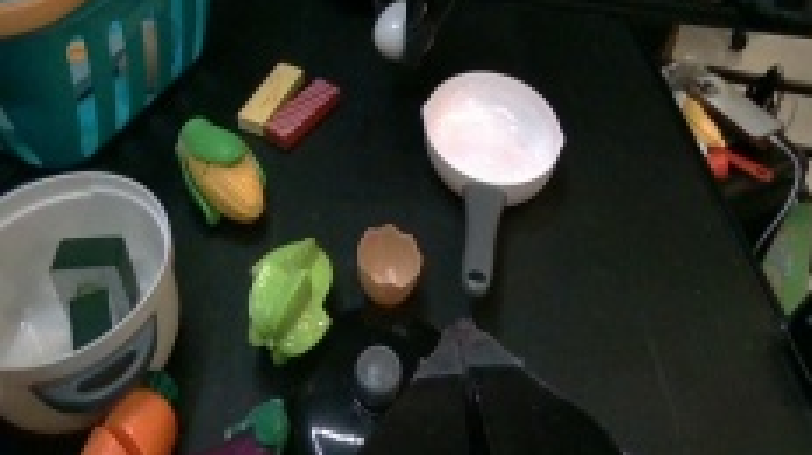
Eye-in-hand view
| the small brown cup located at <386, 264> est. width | 4 centimeters |
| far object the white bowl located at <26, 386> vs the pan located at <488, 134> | the pan |
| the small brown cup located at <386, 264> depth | 36 centimeters |
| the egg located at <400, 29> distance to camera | 43 centimeters |
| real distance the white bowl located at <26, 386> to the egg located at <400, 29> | 30 centimeters |
